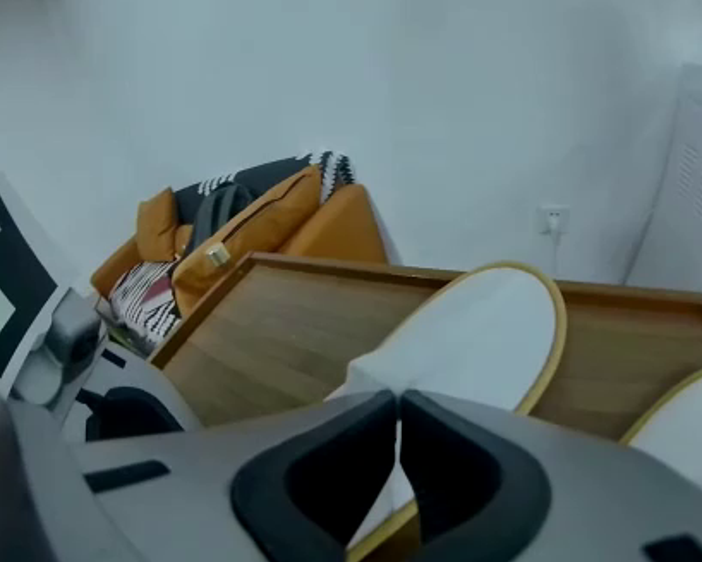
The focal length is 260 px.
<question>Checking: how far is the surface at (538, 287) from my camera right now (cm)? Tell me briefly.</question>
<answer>The surface at (538, 287) sits 14.2 centimetres from the camera.</answer>
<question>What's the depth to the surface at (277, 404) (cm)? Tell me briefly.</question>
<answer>The surface at (277, 404) appears at a camera distance of 19.0 centimetres.</answer>
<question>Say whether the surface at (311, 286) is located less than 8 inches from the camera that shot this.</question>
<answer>No.</answer>
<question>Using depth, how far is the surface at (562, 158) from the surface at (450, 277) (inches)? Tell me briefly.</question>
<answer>The distance from the surface at (562, 158) to the surface at (450, 277) is 23.0 inches.</answer>
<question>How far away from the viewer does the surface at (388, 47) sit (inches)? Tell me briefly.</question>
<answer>The surface at (388, 47) has a depth from the camera of 19.4 inches.</answer>
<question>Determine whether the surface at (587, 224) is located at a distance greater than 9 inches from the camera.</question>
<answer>Yes.</answer>
